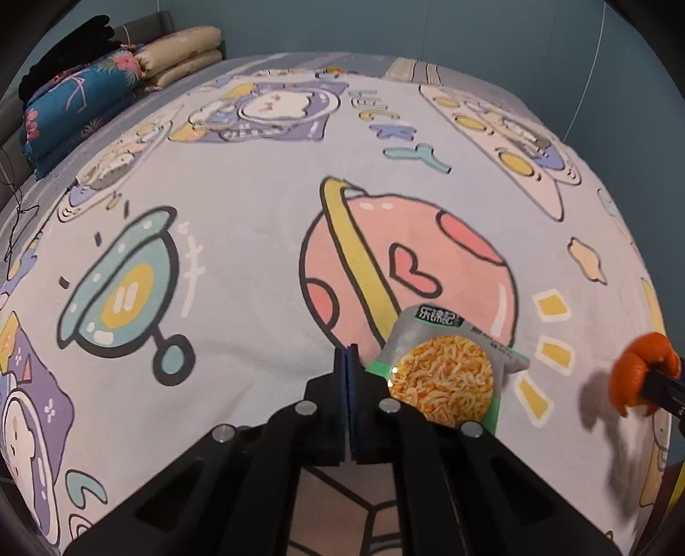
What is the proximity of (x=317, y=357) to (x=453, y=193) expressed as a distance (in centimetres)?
18.0

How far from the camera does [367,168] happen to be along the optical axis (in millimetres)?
222

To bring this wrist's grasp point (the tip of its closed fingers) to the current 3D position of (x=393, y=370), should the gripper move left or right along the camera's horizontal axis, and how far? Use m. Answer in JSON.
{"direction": "right", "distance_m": 0.021}

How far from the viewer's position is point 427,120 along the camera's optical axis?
28.4 centimetres

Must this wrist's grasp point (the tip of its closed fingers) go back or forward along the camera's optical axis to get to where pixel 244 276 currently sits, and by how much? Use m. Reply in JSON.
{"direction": "forward", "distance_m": 0.029}

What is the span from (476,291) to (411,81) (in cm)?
75.8

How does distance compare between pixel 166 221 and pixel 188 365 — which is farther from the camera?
pixel 166 221

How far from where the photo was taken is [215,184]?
8.31 inches

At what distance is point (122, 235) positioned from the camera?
7.10 inches

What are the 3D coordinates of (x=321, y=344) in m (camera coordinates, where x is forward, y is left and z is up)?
(0.138, 0.011, -0.029)

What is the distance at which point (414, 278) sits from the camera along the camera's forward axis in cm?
16.2

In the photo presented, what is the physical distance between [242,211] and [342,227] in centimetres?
8.1

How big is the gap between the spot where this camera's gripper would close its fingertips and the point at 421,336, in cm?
4.3

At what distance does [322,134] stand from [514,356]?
0.919ft

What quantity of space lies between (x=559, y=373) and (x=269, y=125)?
0.383m

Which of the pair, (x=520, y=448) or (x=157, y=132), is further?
(x=157, y=132)

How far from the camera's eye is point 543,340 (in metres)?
0.138

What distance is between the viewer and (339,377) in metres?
0.098

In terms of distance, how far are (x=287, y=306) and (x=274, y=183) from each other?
119 millimetres

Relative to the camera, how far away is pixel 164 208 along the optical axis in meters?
0.196

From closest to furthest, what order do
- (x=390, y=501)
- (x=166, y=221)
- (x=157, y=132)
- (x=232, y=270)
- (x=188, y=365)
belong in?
(x=390, y=501)
(x=188, y=365)
(x=232, y=270)
(x=166, y=221)
(x=157, y=132)

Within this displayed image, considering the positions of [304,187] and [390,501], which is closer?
[390,501]

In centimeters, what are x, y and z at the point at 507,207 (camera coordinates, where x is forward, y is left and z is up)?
(20.0, -15.1, 7.7)

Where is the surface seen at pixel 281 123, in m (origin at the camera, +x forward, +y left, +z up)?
(0.277, 0.078, 0.211)

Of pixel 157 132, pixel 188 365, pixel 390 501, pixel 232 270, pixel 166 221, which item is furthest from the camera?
pixel 157 132

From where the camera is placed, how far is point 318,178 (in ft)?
0.696

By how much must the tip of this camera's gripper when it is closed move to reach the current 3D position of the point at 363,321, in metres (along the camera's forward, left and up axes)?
(0.015, -0.012, 0.017)
